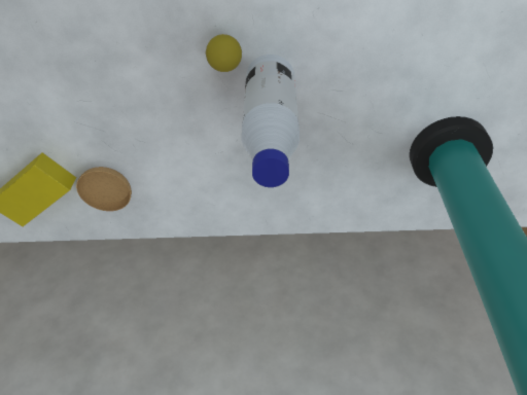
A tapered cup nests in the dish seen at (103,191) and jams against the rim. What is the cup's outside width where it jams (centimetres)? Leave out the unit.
6.4
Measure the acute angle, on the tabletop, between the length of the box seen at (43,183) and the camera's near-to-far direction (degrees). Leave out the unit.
51
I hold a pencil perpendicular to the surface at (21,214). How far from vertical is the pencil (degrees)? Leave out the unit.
0
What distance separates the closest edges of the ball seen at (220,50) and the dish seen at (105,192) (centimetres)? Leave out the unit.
19.0
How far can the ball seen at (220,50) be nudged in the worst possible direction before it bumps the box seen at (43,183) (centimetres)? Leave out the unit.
24.1
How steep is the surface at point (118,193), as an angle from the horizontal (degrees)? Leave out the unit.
1
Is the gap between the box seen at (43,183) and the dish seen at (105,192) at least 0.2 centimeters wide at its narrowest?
yes
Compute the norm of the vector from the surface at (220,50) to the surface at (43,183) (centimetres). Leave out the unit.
27.9
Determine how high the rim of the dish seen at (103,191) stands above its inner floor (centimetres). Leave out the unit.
1.3
